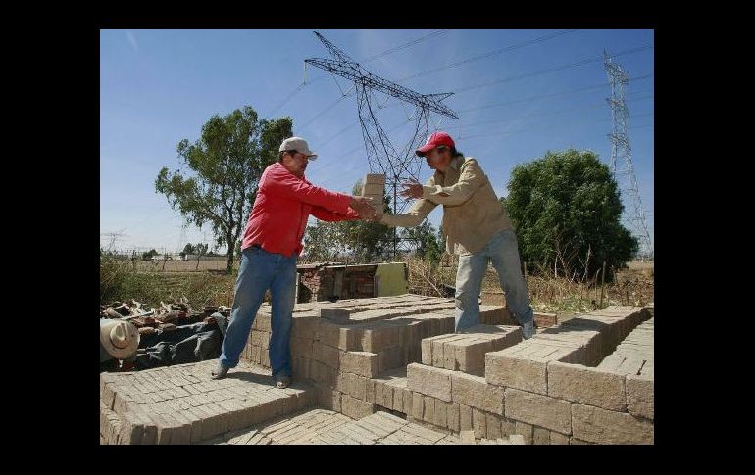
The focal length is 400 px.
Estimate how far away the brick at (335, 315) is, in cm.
386.3
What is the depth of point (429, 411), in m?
2.697
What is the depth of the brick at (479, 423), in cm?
245.7
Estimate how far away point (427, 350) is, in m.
2.840
